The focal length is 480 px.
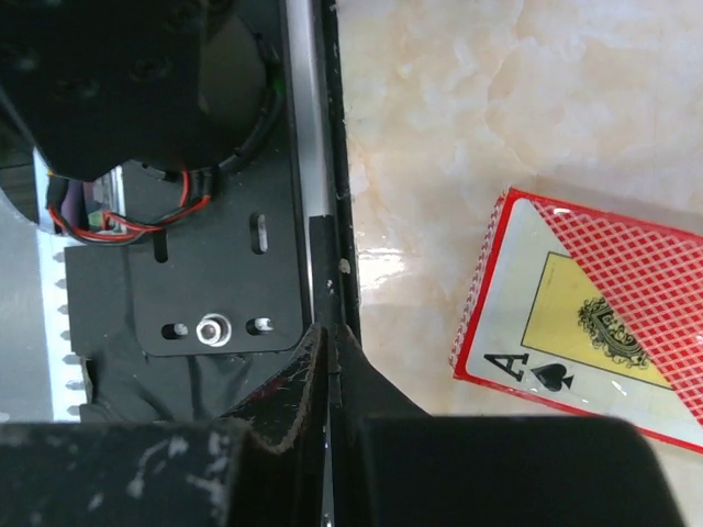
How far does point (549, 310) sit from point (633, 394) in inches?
1.44

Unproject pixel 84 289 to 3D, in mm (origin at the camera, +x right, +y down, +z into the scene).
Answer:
(-111, 11, 194)

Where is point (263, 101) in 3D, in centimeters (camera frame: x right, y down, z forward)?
(-3.2, -5.8, 17.0)

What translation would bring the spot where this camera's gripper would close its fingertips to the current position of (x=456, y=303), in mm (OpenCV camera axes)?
(45, -7, 28)

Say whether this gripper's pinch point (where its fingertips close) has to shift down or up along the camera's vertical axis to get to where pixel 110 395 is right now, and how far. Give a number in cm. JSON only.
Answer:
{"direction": "down", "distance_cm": 3.3}

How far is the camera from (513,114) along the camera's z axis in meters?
0.172

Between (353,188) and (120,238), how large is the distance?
0.305 ft

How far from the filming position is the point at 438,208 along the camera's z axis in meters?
0.177

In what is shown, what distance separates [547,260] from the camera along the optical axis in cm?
15.9

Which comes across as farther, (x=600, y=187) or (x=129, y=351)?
(x=129, y=351)

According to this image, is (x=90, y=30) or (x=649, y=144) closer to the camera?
(x=90, y=30)

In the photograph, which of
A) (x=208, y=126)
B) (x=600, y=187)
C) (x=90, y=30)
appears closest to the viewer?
(x=90, y=30)

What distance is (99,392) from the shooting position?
0.194m

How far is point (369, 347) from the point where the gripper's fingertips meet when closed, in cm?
3.8

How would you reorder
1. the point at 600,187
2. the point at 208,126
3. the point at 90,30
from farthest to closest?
the point at 600,187, the point at 208,126, the point at 90,30

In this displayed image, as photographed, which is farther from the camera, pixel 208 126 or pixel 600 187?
pixel 600 187

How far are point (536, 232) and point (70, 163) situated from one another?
0.136m

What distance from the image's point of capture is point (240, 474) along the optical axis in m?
0.033

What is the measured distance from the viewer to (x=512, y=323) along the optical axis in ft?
0.531

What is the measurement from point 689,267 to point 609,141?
0.050 metres

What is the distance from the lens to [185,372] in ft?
0.614

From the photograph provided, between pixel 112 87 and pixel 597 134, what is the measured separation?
0.508 ft

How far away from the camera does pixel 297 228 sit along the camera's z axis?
17.8 centimetres

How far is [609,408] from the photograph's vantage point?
0.506ft

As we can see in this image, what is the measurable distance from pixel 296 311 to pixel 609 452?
14.8cm

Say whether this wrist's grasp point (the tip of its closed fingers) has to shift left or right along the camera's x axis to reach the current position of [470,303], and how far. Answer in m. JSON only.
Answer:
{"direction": "right", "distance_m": 0.049}

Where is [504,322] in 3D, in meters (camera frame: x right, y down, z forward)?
(0.052, 0.020, 0.163)
